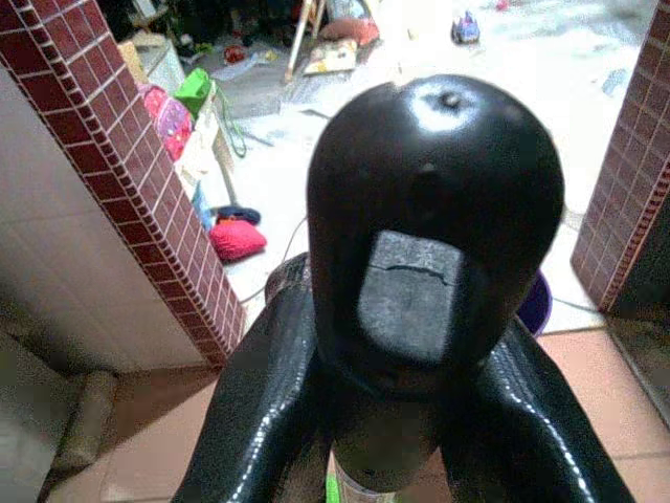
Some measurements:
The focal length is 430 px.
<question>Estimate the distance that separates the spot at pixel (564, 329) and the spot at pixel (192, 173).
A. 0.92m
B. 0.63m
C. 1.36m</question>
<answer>A. 0.92m</answer>
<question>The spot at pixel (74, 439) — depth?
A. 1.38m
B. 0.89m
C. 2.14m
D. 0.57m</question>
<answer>B. 0.89m</answer>
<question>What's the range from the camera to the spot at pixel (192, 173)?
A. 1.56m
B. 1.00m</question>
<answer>B. 1.00m</answer>
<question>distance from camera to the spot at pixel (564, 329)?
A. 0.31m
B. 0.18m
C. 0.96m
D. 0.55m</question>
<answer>C. 0.96m</answer>
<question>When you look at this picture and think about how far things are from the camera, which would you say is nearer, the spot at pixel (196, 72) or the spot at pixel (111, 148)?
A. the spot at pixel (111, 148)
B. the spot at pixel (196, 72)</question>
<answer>A. the spot at pixel (111, 148)</answer>
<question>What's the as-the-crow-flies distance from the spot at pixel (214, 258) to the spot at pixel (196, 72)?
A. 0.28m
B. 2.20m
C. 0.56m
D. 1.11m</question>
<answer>C. 0.56m</answer>
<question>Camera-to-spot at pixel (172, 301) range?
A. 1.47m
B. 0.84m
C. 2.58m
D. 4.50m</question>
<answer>B. 0.84m</answer>
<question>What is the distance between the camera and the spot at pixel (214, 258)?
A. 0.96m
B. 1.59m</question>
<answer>A. 0.96m</answer>
